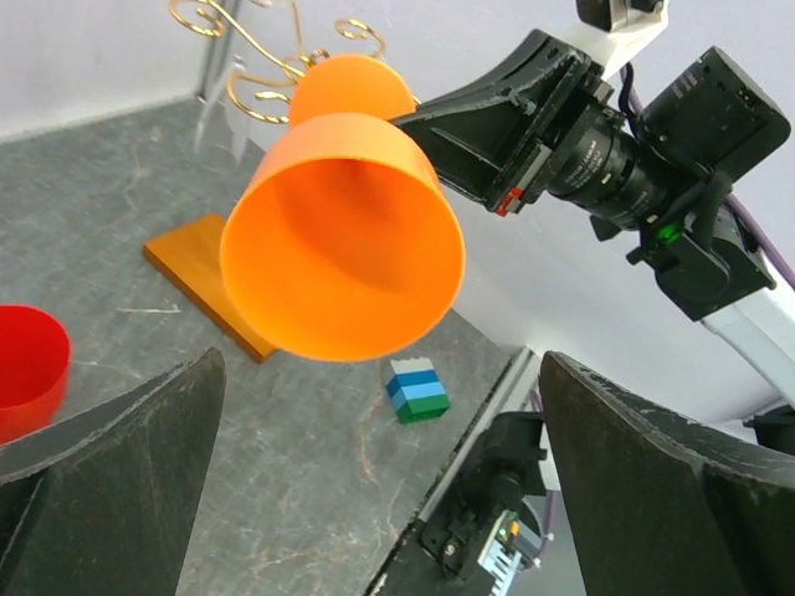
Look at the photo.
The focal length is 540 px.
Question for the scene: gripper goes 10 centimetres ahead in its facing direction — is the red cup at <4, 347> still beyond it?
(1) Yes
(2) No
(1) Yes
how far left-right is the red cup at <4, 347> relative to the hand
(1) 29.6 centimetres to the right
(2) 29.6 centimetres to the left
(2) 29.6 centimetres to the left
